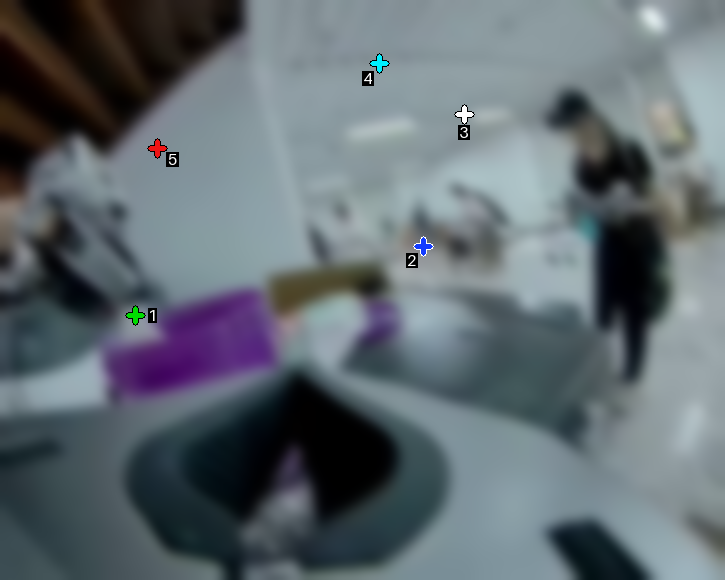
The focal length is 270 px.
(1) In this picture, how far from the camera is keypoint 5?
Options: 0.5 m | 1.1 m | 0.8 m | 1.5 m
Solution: 1.1 m
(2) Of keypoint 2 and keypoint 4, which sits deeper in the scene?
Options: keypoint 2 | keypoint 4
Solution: keypoint 2
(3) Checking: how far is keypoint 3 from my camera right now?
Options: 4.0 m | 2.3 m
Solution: 4.0 m
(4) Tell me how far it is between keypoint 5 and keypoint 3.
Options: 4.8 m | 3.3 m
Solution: 4.8 m
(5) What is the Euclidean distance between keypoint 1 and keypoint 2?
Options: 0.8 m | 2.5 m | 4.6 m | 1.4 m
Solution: 4.6 m
